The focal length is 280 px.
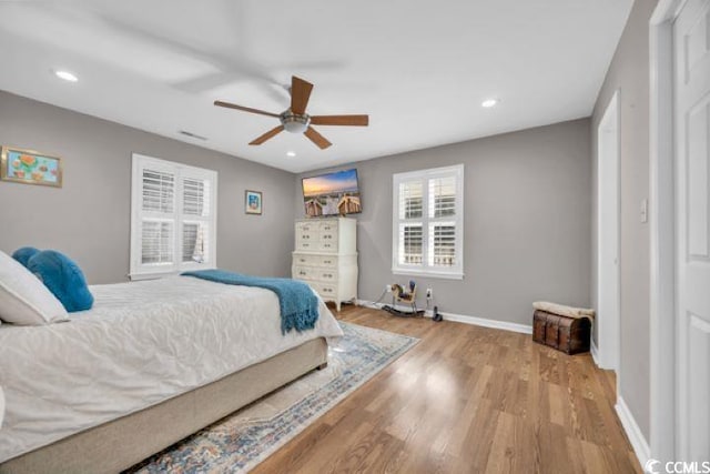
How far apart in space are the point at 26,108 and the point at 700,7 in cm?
487

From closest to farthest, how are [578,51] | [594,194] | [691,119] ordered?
[691,119] < [578,51] < [594,194]

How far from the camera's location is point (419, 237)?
13.9ft

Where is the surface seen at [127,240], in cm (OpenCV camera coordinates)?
(-279, 4, 340)

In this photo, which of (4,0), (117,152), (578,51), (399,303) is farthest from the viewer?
(399,303)

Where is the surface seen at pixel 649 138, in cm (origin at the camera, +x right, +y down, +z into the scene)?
(144, -48, 136)

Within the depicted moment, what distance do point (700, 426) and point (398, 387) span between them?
4.98 ft

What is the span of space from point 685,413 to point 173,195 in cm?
486

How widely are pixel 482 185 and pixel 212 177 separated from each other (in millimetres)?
3904

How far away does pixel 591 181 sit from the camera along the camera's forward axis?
9.71 feet

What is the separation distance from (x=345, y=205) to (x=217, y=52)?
2984 millimetres

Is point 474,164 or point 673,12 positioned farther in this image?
point 474,164

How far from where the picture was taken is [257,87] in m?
2.50

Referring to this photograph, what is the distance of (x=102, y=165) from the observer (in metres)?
3.21

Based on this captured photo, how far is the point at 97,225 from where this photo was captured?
318cm

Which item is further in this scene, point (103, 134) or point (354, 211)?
point (354, 211)

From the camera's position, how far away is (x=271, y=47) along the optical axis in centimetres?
200

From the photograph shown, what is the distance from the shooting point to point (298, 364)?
219 cm

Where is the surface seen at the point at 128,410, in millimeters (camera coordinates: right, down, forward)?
(-1058, 807, 1296)

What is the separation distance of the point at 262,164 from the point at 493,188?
3.77 m

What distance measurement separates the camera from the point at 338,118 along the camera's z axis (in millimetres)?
2326

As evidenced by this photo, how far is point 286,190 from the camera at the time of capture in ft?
17.8

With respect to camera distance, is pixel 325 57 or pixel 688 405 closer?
pixel 688 405
